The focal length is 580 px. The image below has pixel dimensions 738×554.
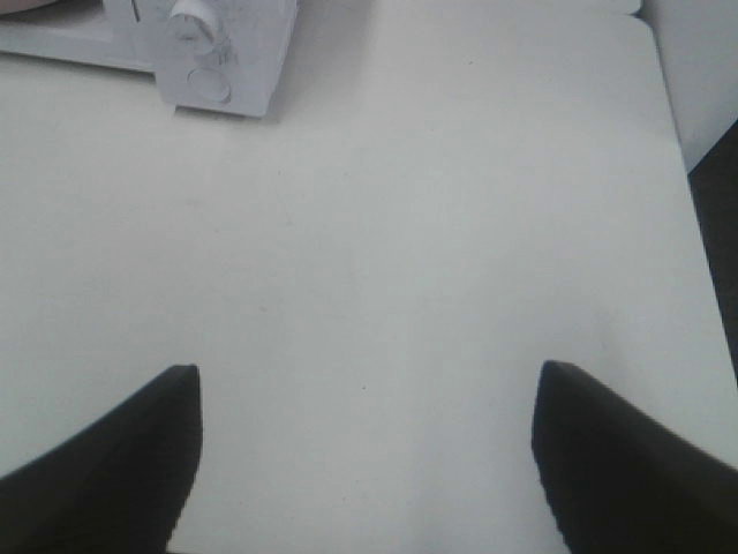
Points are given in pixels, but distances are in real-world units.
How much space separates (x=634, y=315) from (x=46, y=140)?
515mm

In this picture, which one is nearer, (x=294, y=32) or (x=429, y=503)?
(x=429, y=503)

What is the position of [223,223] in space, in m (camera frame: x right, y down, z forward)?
(-0.120, -0.026, 0.475)

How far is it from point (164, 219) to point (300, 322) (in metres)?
0.145

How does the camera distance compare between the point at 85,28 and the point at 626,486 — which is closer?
the point at 626,486

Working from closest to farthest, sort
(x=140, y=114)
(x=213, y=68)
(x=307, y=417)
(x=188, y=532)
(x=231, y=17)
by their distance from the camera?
(x=188, y=532)
(x=307, y=417)
(x=231, y=17)
(x=213, y=68)
(x=140, y=114)

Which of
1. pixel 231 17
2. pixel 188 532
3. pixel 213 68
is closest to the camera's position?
pixel 188 532

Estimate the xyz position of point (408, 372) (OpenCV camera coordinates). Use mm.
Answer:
(29, 86, 422)

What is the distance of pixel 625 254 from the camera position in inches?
19.51

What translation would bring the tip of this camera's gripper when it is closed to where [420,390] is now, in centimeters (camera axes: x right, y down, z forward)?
(3.7, 6.7, 29.5)

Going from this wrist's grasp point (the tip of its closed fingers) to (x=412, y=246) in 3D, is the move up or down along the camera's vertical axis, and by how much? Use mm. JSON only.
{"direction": "up", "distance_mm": 38}

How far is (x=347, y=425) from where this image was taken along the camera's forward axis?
1.307 feet

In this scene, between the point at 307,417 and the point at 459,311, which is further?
the point at 459,311

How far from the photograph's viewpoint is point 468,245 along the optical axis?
1.593ft

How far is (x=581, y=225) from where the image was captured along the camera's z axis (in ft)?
1.665

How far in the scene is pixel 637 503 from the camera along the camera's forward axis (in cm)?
8.3

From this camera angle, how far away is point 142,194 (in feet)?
1.583

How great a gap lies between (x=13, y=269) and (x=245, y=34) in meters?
0.249

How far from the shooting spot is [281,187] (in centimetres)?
49.9

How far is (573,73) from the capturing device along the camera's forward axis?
612mm

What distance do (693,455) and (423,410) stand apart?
335 mm

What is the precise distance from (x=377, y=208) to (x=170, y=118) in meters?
0.209

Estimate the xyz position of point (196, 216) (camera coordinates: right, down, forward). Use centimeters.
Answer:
(-14.2, -3.2, 47.7)

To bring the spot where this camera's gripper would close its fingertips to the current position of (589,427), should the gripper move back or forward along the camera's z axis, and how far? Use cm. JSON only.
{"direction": "back", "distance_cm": 2.4}

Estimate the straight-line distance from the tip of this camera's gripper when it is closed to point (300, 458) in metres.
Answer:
0.288

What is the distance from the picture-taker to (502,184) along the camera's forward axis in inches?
20.64

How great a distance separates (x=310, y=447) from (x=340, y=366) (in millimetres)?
60
